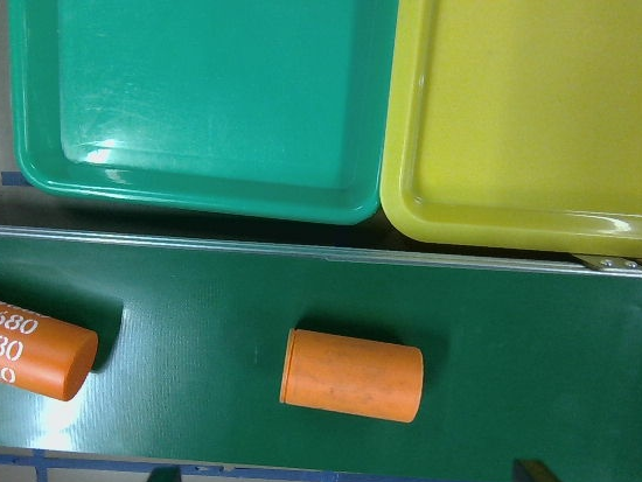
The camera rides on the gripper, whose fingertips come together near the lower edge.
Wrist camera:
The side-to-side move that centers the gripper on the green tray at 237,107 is 5.8 cm left.
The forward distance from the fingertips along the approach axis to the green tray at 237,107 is 22.9 cm.
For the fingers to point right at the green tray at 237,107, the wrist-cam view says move up.
